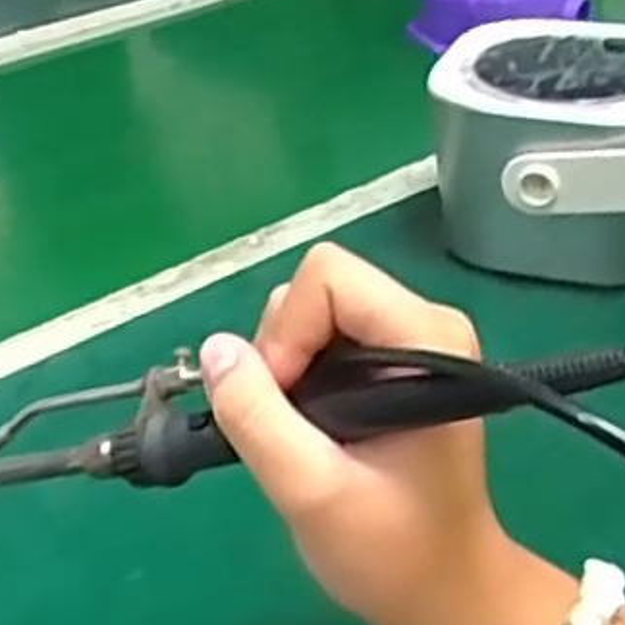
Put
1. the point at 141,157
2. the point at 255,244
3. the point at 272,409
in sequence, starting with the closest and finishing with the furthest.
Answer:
1. the point at 272,409
2. the point at 255,244
3. the point at 141,157

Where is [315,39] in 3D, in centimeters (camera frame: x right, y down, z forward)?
(0.3, -29.8, 127.1)

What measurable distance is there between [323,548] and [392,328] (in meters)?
0.06

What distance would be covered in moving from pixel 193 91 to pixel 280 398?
1.08 metres

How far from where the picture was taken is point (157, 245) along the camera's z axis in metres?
1.41

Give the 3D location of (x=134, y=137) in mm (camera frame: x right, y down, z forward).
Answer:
(-208, -204, 1370)

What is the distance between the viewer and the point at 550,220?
0.60 m

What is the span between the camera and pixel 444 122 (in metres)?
0.62

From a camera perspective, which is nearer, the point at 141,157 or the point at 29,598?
the point at 29,598

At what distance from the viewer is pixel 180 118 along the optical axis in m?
1.36

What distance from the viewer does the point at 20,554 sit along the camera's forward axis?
476 mm

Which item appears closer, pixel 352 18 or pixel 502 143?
pixel 502 143

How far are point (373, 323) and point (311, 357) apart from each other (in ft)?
0.07

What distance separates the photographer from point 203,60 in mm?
1318

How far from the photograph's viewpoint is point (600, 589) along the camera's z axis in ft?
1.07

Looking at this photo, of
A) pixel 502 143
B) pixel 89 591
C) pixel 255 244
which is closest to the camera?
pixel 89 591

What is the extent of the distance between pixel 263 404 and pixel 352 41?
1011 mm

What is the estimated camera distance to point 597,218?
594 mm

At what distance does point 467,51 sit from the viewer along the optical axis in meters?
0.67

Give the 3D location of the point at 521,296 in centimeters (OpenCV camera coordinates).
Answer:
(11.9, -1.0, 67.5)

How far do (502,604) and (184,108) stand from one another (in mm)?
1095

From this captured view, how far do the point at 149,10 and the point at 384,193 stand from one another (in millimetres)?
485
